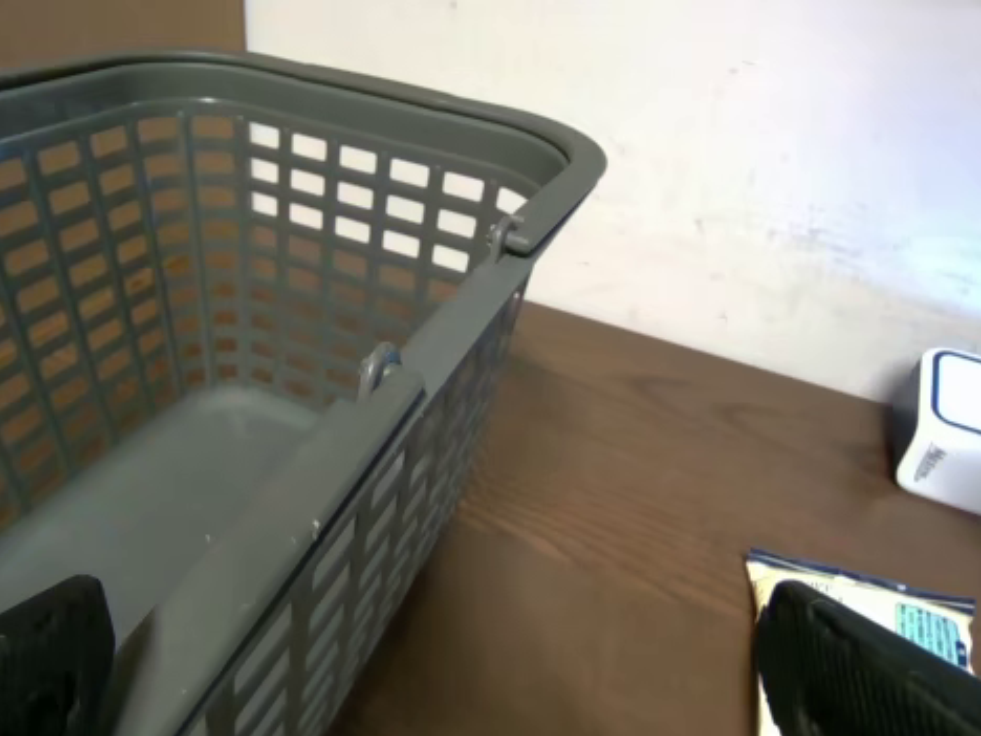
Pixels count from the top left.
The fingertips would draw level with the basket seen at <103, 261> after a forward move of 358 millimetres.
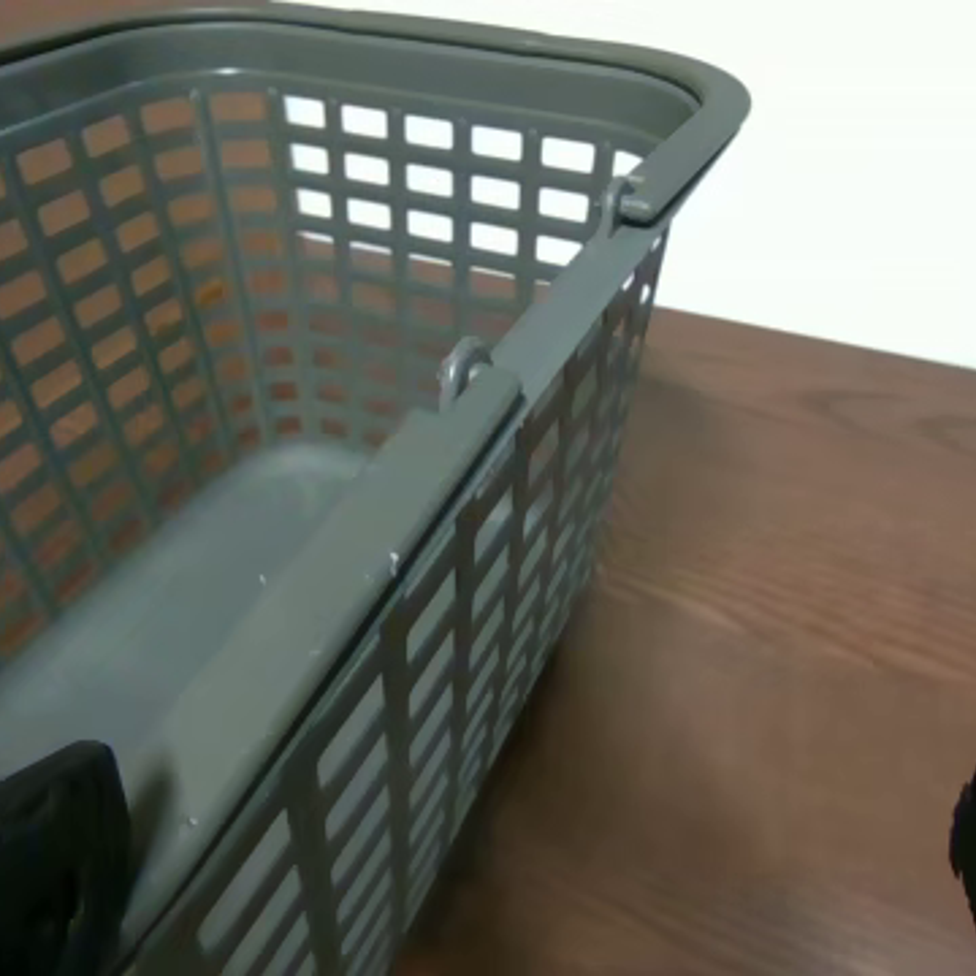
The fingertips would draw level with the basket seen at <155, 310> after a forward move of 387 millimetres.
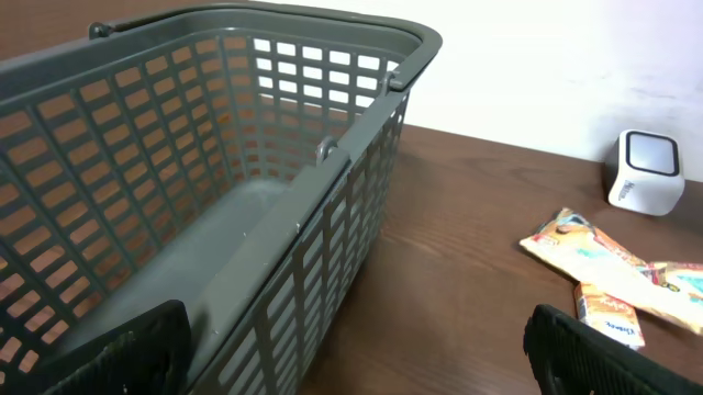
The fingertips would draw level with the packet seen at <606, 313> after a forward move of 224 millimetres.
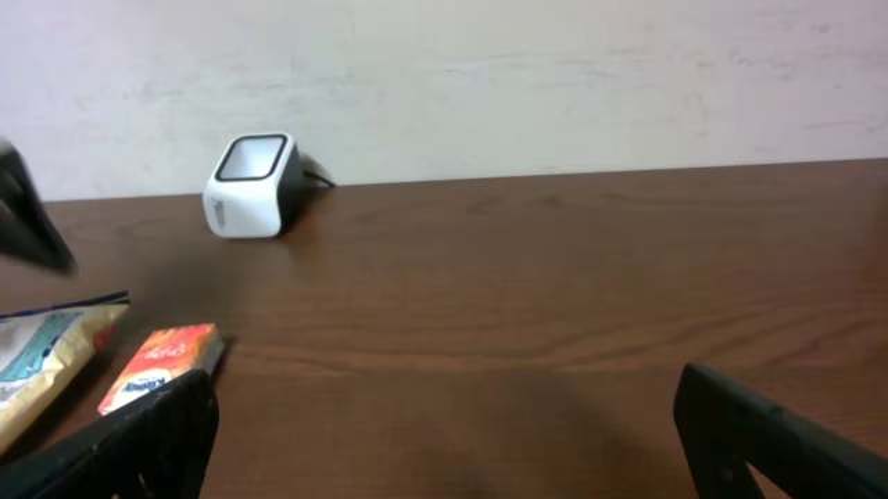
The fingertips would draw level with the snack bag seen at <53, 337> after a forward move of 190 millimetres.
